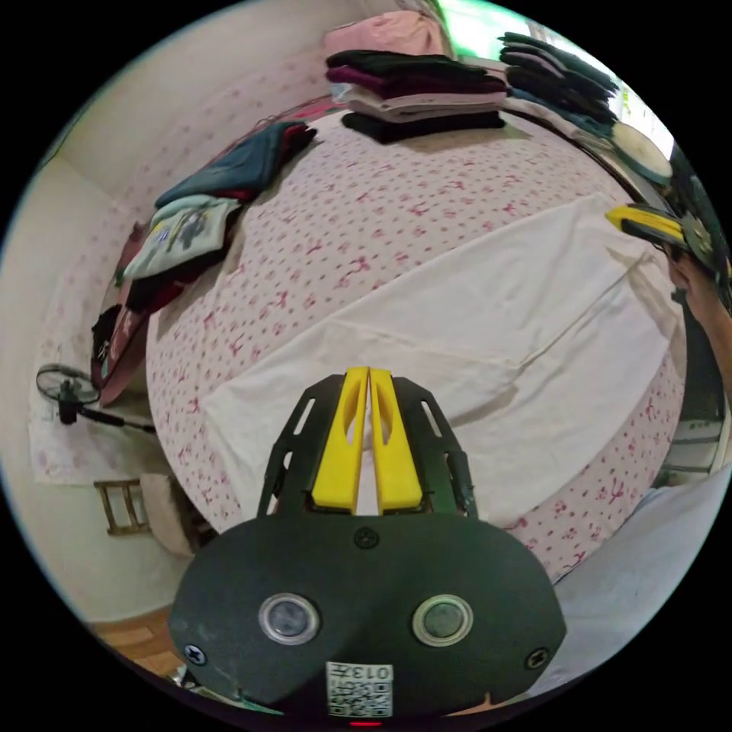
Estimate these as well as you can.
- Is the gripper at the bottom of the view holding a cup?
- No, it isn't.
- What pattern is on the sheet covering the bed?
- Small pink and red flowers
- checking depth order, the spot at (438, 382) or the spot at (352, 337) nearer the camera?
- the spot at (438, 382)
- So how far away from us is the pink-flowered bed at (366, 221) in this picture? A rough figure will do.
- approx. 24 centimeters
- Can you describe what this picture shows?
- A black gripper with yellow fingers is over a bed where a white cloth is spread out, with stacks of folded clothes along the far side and a second yellow gripper at the right.
